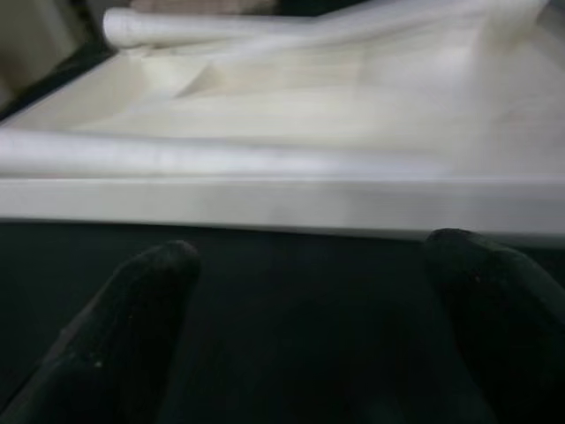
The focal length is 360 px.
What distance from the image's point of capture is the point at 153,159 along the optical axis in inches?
6.47

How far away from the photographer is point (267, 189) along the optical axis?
0.166 meters

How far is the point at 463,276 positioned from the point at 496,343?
18 millimetres

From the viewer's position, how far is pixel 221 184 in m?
0.164

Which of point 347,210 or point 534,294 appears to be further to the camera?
point 347,210

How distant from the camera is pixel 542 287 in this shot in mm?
71

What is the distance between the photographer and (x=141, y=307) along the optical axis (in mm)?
69

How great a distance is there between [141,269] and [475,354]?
0.072 metres

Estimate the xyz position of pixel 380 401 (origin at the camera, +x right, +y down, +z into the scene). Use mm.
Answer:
(30, 59, 115)

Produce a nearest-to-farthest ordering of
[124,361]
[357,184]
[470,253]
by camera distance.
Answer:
[124,361] → [470,253] → [357,184]

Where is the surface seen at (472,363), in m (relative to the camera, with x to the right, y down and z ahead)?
(0.039, 0.031, 0.075)

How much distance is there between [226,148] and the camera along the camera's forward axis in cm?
15.9

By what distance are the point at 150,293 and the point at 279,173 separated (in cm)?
9.5

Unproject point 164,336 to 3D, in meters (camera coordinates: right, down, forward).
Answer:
(-0.027, 0.026, 0.079)

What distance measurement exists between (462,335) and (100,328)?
71mm

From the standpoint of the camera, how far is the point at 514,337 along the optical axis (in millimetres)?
65

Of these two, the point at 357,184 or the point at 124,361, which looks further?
the point at 357,184

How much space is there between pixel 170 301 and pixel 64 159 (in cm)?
13.1

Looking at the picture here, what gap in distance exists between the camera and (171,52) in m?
0.346

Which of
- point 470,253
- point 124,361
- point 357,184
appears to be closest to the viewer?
point 124,361

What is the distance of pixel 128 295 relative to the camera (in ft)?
0.224

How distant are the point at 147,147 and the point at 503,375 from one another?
15.7cm
